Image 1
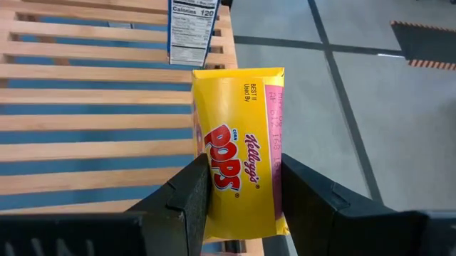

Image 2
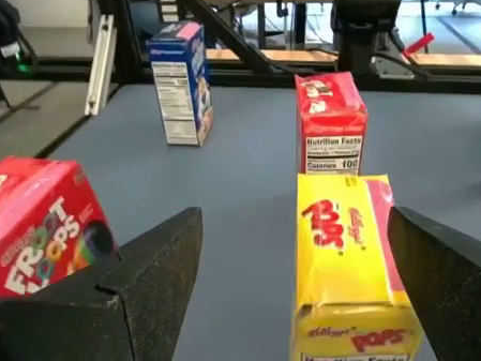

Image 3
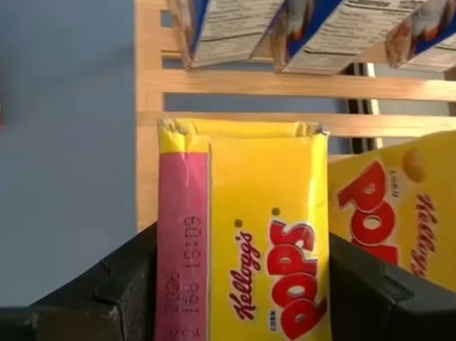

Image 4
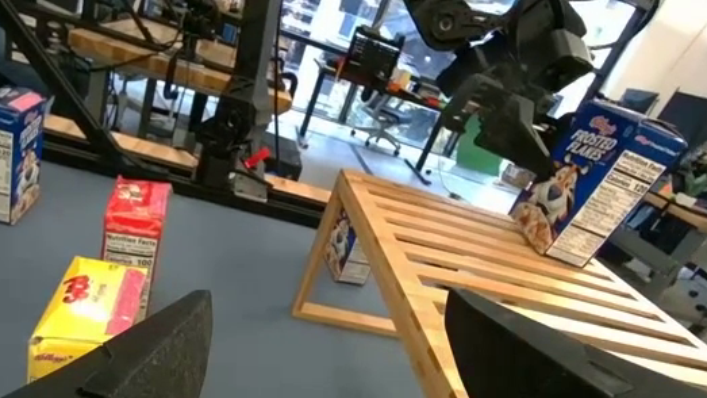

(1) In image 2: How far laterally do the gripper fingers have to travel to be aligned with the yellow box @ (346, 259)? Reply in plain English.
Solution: My estimate is 0.6 inches to the right.
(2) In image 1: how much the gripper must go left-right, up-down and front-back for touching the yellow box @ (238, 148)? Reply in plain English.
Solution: 0.2 inches to the left, 0.6 inches up and 0.5 inches back to reach the yellow box @ (238, 148).
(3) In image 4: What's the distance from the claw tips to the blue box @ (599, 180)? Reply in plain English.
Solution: Something like 12.8 inches.
